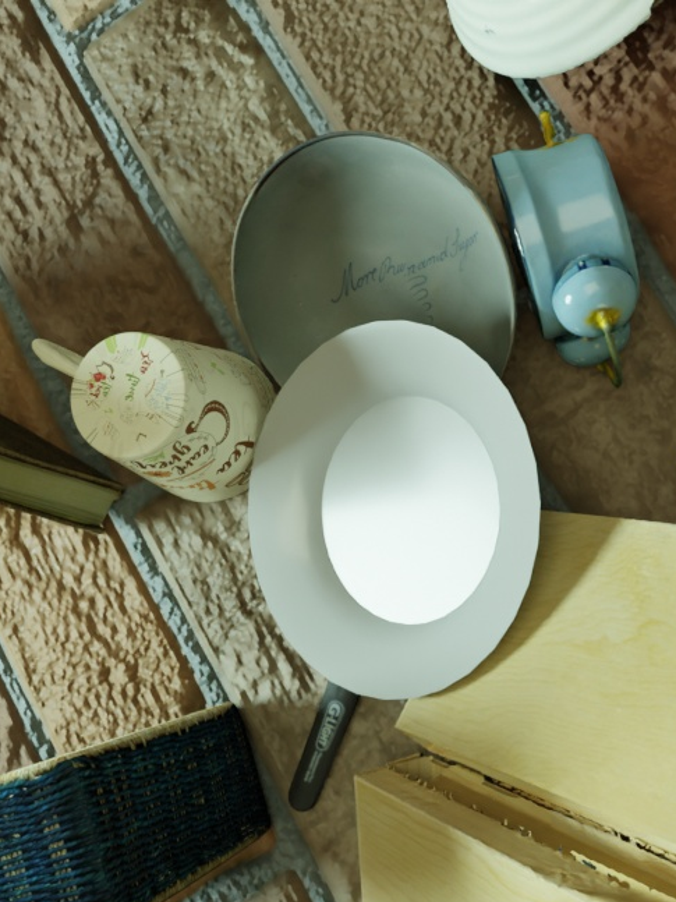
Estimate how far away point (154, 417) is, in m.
0.594
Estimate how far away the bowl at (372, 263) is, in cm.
61.4
